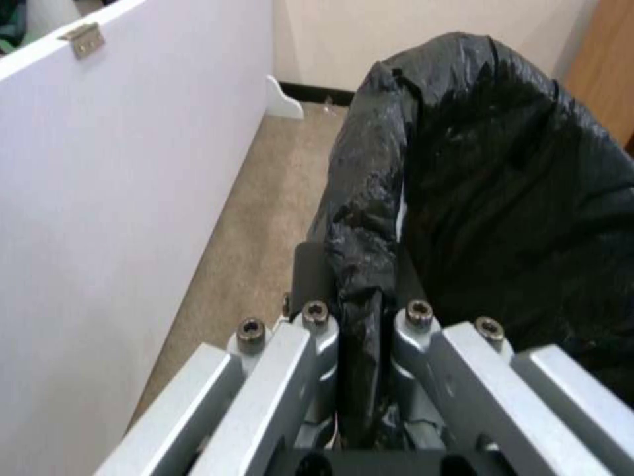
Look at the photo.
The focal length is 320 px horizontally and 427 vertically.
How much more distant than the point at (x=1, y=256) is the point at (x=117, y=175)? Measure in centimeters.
Depth difference is 13.5 cm.
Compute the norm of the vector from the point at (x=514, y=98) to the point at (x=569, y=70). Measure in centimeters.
The distance is about 119.6 cm.
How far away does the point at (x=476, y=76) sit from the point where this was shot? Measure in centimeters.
About 14.4 cm from the camera.
